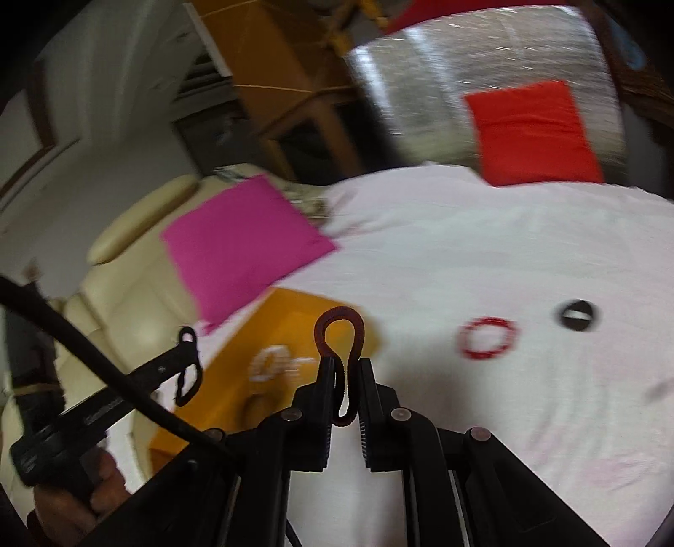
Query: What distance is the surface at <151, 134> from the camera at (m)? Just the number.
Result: 2.827
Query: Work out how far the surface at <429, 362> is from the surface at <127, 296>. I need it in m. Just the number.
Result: 0.824
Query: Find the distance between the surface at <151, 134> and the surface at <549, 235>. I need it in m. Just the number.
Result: 5.083
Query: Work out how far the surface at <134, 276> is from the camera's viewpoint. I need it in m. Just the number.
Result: 0.639
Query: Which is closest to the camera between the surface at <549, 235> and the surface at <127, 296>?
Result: surface at <549, 235>
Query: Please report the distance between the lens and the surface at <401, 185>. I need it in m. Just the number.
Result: 0.630
